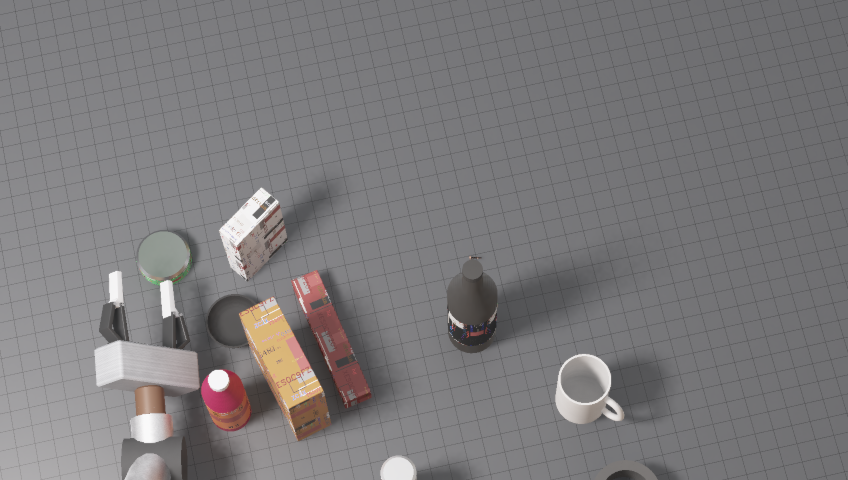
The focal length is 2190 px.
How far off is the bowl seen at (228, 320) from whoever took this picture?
About 11.3 feet from the camera.
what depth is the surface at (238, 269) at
I'd estimate 11.3 feet.
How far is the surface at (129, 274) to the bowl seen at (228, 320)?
Just about 0.6 feet.
